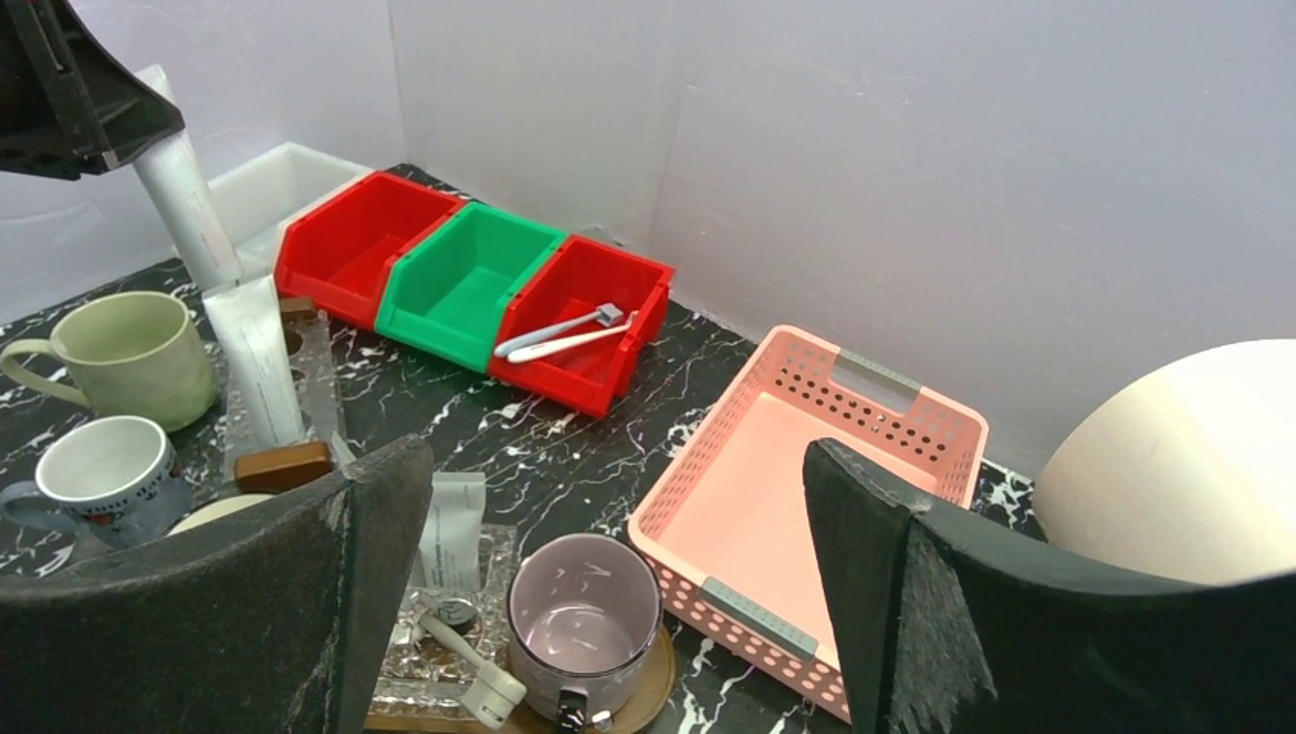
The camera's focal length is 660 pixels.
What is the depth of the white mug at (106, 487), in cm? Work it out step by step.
Actual size ≈ 10.8 cm
Edges: (23, 524), (174, 458)
Size in pixels = √((174 - 23)² + (524 - 458)²) = 165 px
Distance from the camera = focal length × actual size / size in pixels = 660 × 10.8 / 165 = 43.2 cm
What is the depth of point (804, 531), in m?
0.566
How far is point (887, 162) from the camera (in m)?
0.591
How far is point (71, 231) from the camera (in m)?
0.625
